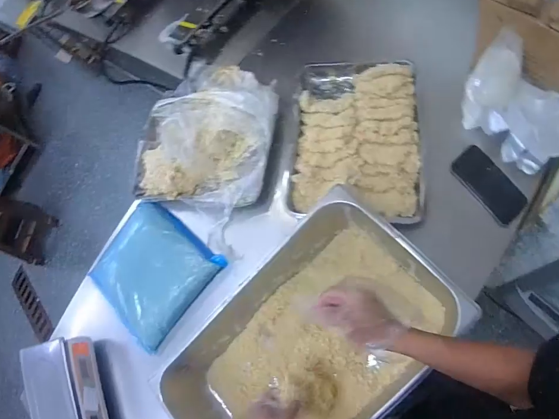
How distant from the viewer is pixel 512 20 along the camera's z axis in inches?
20.38

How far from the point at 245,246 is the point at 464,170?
0.487m

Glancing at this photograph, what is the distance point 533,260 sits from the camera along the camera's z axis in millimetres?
746

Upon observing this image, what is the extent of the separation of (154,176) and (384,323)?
24.39 inches

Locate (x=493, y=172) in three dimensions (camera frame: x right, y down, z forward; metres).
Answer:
(0.424, -0.078, 0.637)

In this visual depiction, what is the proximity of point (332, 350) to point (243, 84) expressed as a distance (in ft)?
2.128

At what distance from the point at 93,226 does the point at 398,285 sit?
1.809 meters

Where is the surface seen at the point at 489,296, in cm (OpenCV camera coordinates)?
(82.9, 32.9, 123.9)

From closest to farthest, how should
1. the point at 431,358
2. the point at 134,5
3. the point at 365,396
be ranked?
1. the point at 431,358
2. the point at 365,396
3. the point at 134,5

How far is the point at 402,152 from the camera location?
683mm

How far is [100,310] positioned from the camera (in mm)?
807

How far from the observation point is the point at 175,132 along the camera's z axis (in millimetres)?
810

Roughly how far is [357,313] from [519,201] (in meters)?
0.412

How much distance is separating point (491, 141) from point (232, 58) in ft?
2.233

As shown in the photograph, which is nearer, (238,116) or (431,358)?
(431,358)

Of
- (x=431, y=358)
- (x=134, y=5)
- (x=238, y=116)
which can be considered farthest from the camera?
(x=134, y=5)

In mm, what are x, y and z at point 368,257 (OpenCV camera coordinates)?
(168, 90, 676)

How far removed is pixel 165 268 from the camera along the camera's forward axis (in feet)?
2.567

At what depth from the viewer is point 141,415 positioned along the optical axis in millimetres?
724

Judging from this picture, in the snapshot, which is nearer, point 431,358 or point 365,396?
point 431,358

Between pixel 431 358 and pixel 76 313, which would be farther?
pixel 76 313

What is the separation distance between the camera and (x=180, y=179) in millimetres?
811

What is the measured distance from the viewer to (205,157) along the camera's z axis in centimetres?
82.9
